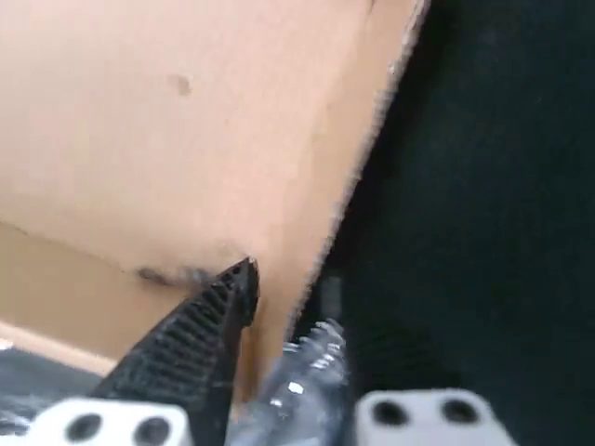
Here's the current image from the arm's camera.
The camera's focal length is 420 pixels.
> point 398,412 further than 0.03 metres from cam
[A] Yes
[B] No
A
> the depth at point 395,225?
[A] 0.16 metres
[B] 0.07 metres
A
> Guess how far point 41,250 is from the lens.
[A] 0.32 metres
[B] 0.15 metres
B
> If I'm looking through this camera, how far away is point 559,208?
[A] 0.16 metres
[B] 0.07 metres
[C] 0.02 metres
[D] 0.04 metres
A
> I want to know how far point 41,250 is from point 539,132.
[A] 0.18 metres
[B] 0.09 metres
A
